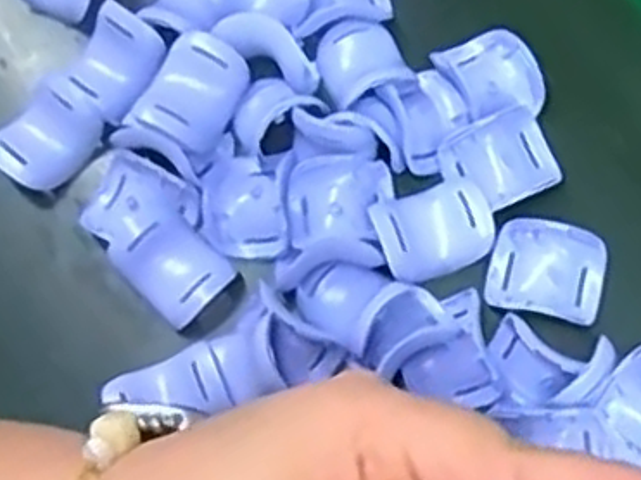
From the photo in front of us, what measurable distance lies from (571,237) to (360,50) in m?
0.099

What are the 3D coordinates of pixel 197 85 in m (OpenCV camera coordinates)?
(-0.043, -0.055, 0.374)

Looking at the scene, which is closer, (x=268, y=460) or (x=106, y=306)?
(x=268, y=460)

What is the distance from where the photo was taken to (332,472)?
9.51 inches

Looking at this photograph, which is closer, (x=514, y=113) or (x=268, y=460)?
(x=268, y=460)

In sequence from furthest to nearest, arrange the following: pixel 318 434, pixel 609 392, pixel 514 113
pixel 514 113 → pixel 609 392 → pixel 318 434

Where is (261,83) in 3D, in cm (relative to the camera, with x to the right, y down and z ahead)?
(-2.1, -5.6, 38.0)

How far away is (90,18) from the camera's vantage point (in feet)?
1.302

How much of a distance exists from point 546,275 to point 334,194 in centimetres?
7.7

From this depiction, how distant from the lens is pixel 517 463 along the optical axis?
0.771ft

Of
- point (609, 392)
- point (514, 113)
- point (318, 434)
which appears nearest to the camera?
point (318, 434)

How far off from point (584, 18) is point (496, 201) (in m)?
0.076

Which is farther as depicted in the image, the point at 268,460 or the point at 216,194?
the point at 216,194

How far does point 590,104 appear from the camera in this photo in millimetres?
369

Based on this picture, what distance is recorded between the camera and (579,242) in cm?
34.7

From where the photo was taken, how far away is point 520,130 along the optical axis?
366 mm

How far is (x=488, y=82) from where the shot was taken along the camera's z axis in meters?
0.371

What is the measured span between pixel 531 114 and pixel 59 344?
184 millimetres

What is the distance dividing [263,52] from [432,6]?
0.065 meters

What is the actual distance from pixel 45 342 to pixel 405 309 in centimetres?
12.8

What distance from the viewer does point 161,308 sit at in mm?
354

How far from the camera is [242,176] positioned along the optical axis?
37.3cm

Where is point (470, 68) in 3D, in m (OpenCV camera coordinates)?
(0.054, -0.062, 0.378)
